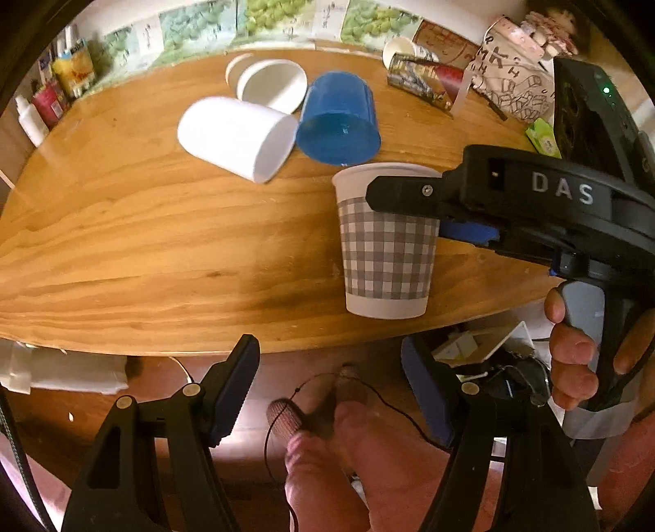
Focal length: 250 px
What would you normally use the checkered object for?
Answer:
Holding a drink
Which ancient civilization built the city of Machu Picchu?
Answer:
The Inca civilization built Machu Picchu.
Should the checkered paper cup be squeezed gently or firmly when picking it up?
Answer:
Gently
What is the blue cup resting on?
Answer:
The wooden table
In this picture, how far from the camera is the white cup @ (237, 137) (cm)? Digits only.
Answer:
14.6
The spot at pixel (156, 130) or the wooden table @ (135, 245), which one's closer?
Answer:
wooden table @ (135, 245)
